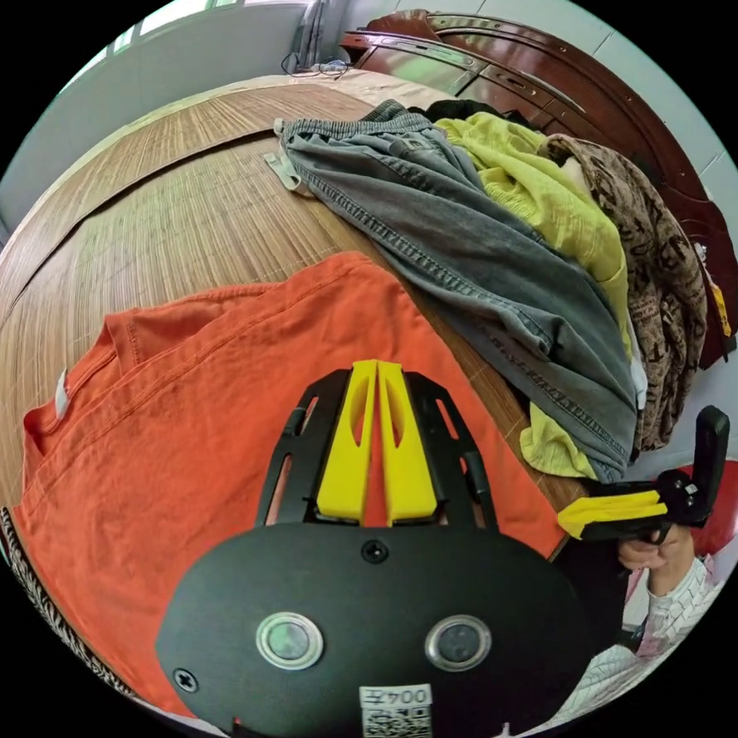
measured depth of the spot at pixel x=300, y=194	23.6 cm
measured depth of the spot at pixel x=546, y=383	18.3 cm
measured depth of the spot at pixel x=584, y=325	16.0 cm
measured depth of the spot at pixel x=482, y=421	18.4 cm
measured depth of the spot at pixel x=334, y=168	19.8 cm
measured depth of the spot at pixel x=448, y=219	16.8 cm
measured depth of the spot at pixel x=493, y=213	15.9 cm
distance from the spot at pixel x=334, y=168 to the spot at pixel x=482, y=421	29.6 cm
